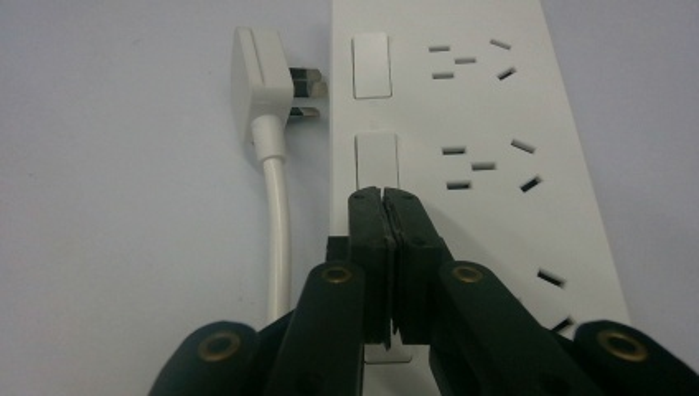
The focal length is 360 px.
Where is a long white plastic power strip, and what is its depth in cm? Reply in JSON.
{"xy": [452, 127], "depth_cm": 12.4}
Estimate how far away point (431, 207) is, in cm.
11.5
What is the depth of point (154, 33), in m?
0.183
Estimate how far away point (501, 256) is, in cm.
10.8
